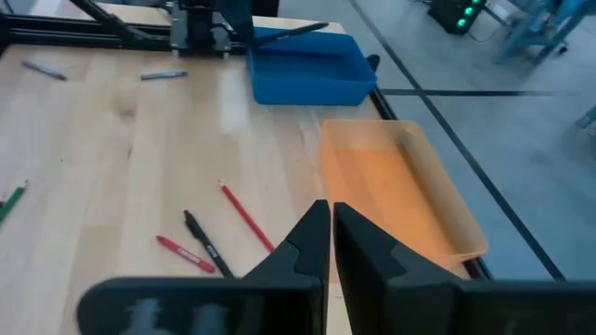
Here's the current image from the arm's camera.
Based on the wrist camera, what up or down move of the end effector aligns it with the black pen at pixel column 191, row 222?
6.4 in down
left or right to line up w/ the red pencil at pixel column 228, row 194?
left
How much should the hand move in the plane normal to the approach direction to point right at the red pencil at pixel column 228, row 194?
4.5 in left / 5.7 in down
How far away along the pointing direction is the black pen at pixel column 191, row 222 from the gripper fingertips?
10.3 in
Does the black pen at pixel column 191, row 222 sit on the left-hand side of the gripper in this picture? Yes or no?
yes
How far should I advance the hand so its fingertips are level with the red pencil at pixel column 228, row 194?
12.3 in
